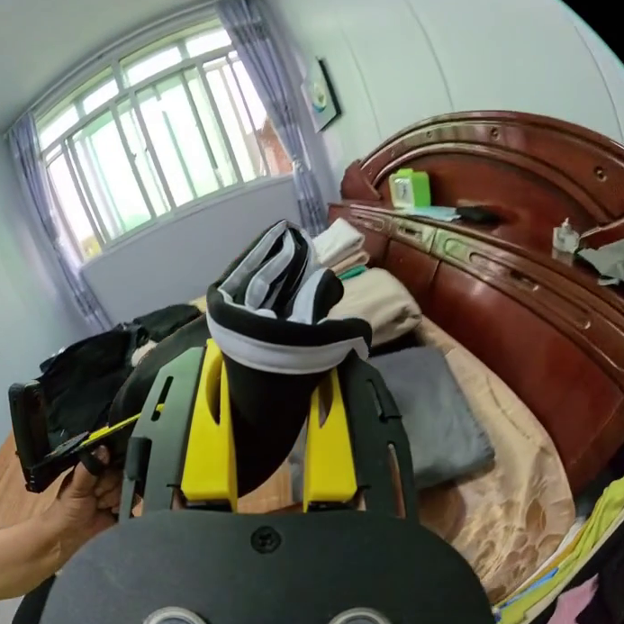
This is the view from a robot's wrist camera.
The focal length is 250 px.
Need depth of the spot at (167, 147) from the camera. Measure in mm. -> 1814 millimeters
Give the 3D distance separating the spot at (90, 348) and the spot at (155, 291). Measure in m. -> 1.373 meters
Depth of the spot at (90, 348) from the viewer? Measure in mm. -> 879 millimeters
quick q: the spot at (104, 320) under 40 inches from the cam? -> No
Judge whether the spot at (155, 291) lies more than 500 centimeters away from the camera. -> No
